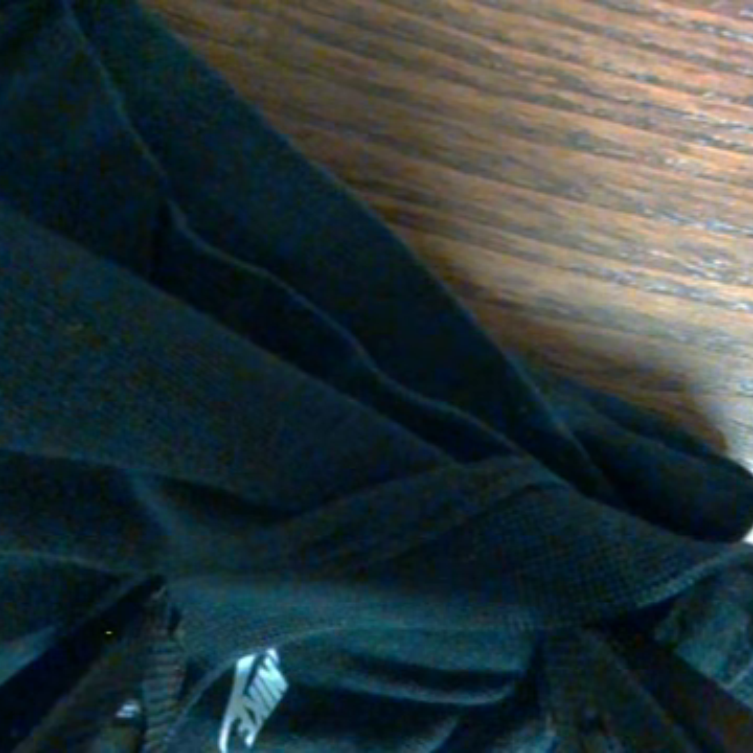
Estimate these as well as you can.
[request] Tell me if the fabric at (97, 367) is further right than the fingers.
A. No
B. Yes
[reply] A
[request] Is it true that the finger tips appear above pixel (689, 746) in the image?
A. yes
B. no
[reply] A
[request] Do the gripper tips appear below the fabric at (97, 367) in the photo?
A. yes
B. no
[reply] A
